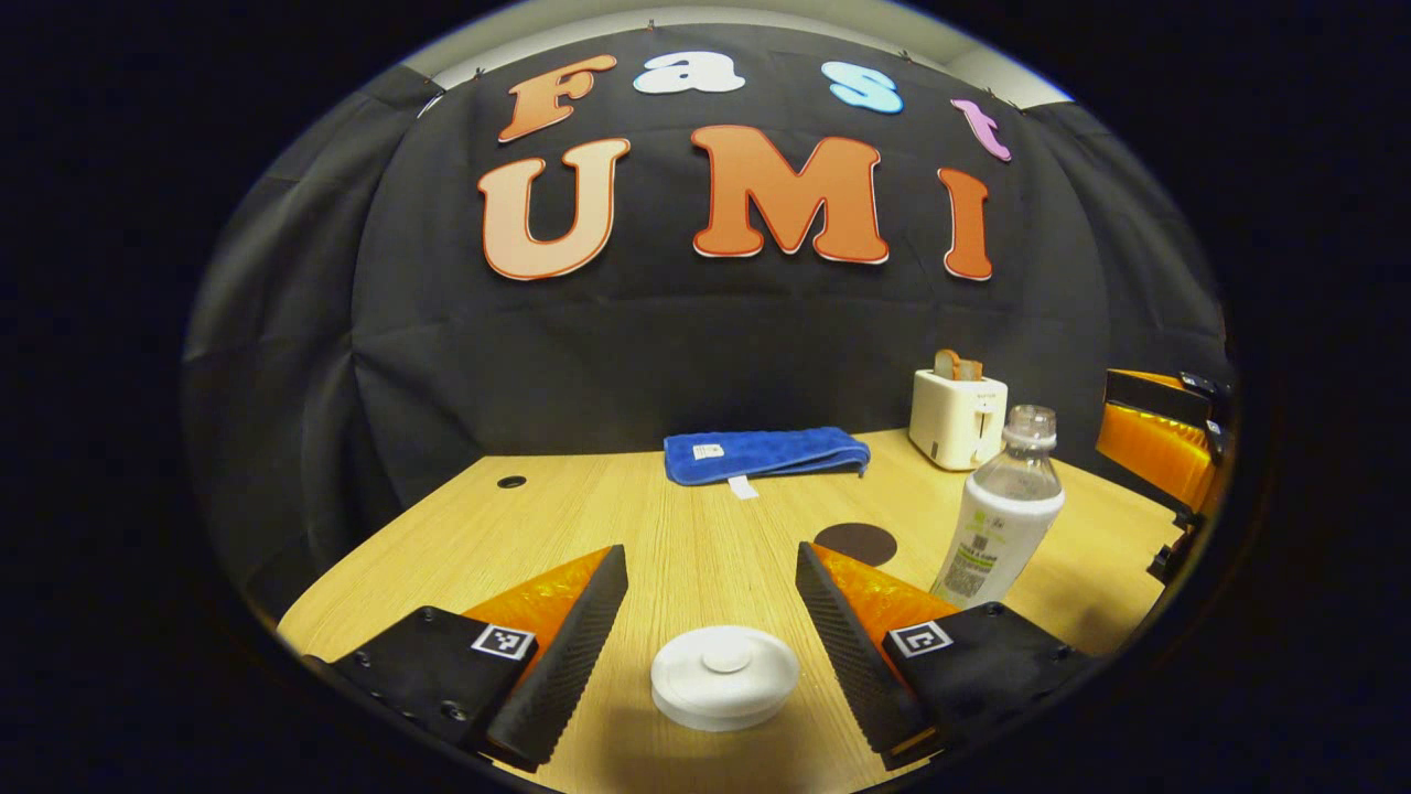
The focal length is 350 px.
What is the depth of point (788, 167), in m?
0.508
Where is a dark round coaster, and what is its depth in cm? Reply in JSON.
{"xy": [864, 542], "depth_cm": 33.7}
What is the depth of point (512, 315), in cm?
58.9
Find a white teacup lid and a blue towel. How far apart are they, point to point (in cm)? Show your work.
White teacup lid: at (722, 668), depth: about 14.0 cm
Blue towel: at (708, 455), depth: about 61.0 cm
Offset across the image: about 6.1 cm
Depth offset = 61.0 - 14.0 = 47.0 cm
Distance = sqrt(offset across the image^2 + depth offset^2) = sqrt(6.1^2 + 47.0^2) = 47.4 cm
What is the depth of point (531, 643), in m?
0.062
